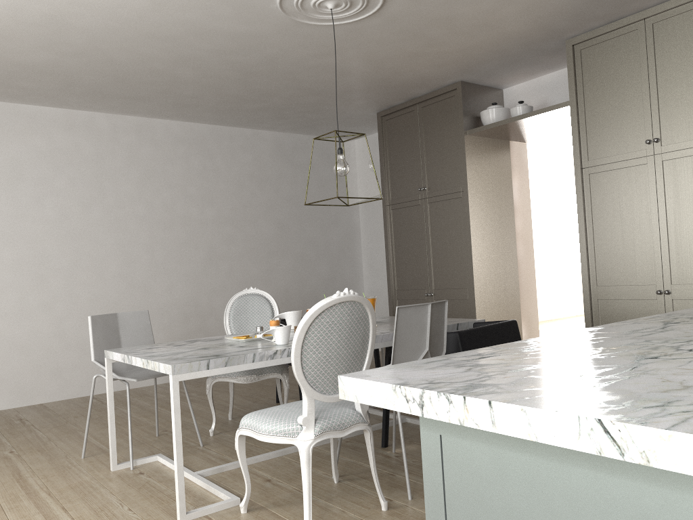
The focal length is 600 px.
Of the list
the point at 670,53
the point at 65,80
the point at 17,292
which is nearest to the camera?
the point at 670,53

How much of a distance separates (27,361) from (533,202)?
22.5 ft

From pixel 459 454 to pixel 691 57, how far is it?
352cm

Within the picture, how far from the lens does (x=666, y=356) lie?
945 mm

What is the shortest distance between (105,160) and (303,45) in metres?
2.23

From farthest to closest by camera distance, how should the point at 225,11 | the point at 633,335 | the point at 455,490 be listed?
the point at 225,11 > the point at 633,335 > the point at 455,490

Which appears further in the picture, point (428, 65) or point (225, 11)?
point (428, 65)

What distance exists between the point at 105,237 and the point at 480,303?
319 cm

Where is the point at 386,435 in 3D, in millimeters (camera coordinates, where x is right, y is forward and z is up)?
(197, 2992, -872)

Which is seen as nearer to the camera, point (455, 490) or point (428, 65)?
point (455, 490)

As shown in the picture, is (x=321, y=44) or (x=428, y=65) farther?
(x=428, y=65)

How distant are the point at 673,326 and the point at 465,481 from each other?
744mm

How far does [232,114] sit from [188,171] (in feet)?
2.21

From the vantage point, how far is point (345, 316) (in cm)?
209

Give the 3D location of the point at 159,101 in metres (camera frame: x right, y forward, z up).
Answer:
(-1.53, 4.92, 1.30)

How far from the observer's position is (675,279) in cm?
361

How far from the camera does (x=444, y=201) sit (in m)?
5.07

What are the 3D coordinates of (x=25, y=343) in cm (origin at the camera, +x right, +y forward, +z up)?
(-251, 468, -65)

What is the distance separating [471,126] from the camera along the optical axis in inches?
192

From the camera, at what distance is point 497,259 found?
500 centimetres

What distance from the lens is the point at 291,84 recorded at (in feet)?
15.3

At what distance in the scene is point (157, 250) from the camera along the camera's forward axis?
5.36m

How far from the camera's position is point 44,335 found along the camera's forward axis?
4767 millimetres
